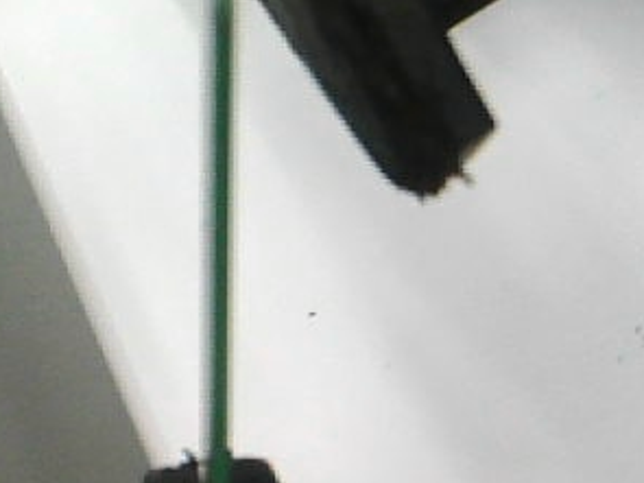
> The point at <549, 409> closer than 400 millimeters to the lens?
Yes
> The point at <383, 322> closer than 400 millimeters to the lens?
Yes
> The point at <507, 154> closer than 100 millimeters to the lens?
No
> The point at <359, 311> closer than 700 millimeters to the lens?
Yes
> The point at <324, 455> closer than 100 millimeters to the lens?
No
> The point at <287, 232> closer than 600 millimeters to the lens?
Yes
